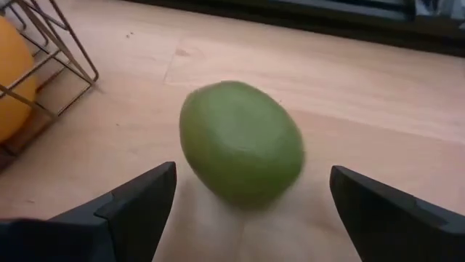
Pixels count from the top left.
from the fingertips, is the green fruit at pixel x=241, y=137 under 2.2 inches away yes
